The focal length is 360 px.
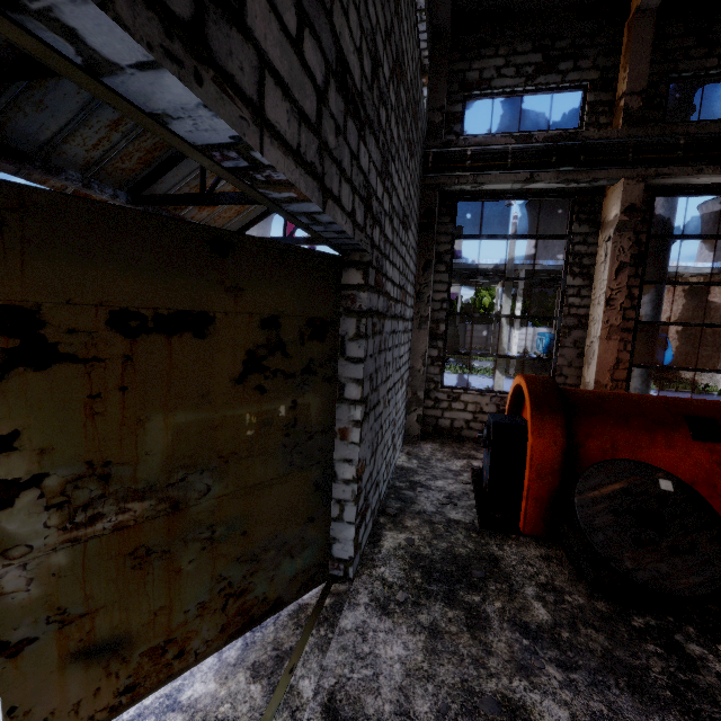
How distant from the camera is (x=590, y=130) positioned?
28.3 feet

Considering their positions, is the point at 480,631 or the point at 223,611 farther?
the point at 480,631

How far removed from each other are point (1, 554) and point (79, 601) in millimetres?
637

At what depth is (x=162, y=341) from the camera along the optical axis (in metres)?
2.73

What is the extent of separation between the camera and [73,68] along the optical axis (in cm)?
105

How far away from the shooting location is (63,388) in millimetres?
2336

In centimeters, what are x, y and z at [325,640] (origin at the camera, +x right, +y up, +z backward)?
(-35, -279, -359)

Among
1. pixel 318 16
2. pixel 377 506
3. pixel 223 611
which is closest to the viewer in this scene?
pixel 318 16

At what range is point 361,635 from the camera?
3.67m

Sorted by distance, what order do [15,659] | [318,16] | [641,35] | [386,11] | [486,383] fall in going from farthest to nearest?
[486,383] > [641,35] > [386,11] > [15,659] > [318,16]

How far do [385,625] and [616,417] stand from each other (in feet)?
14.5

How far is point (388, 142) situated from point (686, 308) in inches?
1407

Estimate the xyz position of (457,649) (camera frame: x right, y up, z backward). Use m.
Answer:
(0.97, -2.88, -3.59)

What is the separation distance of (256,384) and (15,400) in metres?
1.62

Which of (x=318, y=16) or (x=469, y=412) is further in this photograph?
(x=469, y=412)

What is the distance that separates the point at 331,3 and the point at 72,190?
224 cm

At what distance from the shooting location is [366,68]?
322 centimetres

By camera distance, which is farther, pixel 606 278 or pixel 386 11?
pixel 606 278

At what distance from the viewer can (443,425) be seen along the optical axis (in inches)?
400

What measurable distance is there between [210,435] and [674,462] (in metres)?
6.08

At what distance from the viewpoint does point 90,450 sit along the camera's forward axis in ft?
8.14

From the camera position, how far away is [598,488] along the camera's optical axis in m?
4.52

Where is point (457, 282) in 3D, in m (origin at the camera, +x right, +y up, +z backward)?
(10.12, 8.13, -37.44)
